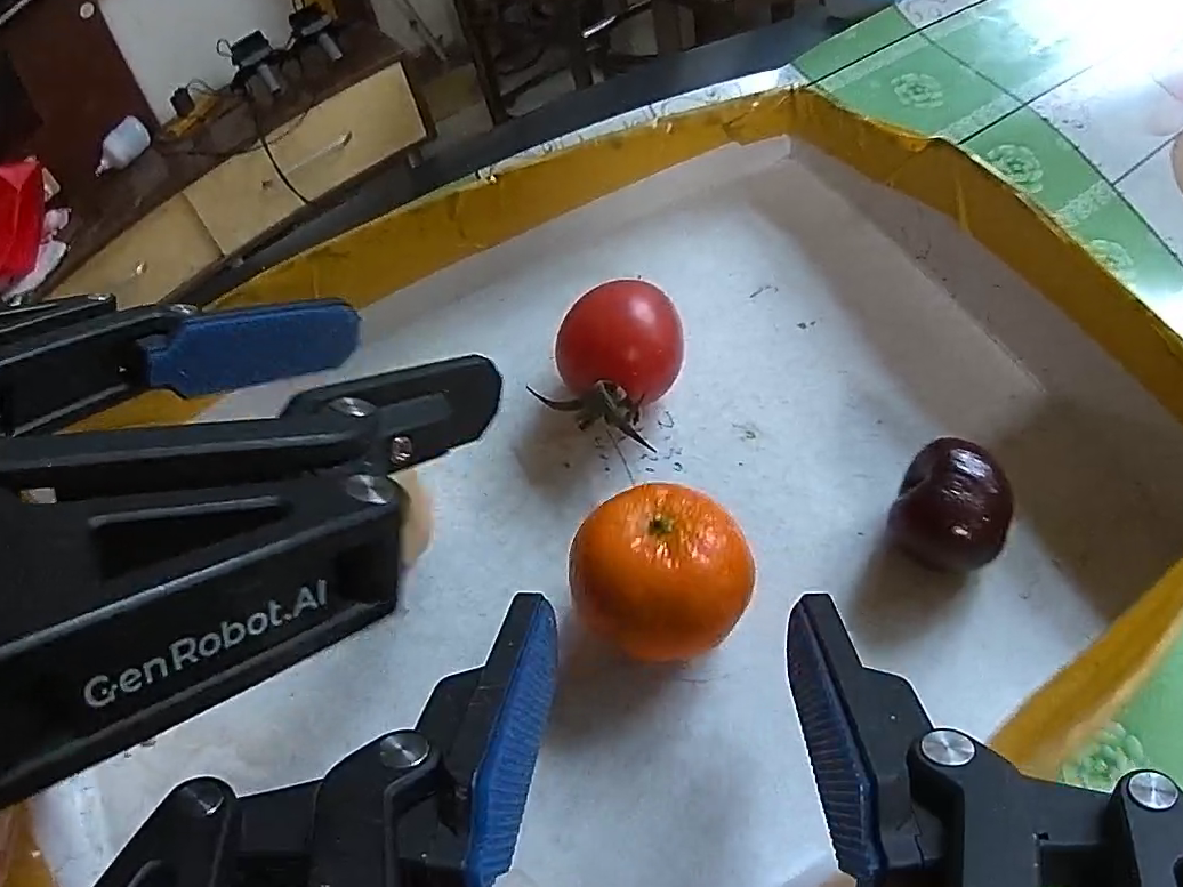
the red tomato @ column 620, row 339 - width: 3.1cm
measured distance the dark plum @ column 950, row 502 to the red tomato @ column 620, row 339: 8.3cm
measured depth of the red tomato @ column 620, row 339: 16.4cm
